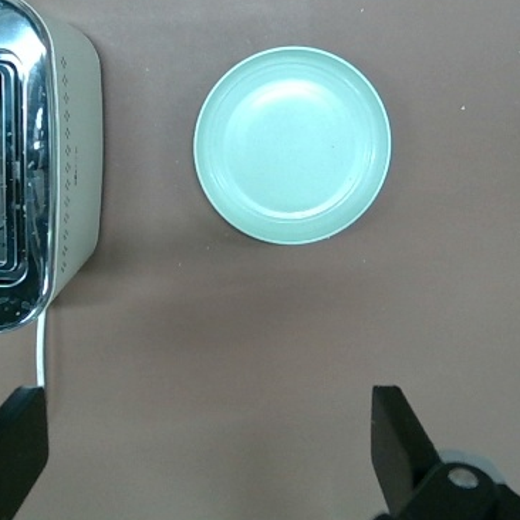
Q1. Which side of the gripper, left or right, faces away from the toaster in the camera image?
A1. Right

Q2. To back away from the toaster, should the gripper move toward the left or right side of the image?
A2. Right

